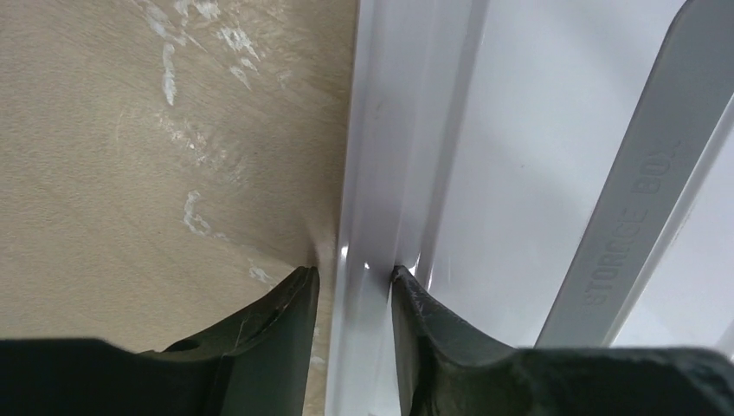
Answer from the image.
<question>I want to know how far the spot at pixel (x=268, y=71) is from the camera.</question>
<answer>4.6 inches.</answer>
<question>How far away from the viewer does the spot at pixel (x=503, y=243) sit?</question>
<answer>6.1 inches.</answer>
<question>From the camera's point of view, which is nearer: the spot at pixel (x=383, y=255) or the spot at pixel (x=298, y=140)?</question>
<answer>The spot at pixel (x=298, y=140).</answer>
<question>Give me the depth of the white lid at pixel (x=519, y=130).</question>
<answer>5.2 inches.</answer>
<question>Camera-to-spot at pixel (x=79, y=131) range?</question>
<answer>4.8 inches.</answer>
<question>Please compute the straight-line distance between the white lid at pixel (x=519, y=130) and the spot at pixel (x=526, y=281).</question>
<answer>2.8 inches.</answer>
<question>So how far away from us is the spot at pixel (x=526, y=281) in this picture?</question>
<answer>6.5 inches.</answer>
